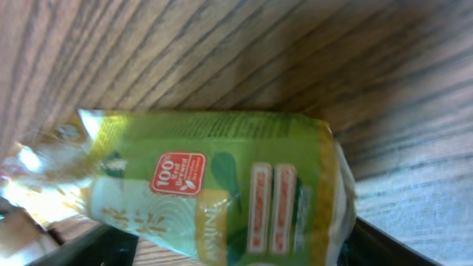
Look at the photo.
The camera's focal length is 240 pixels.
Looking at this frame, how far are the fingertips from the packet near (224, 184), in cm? ~3.5 centimeters
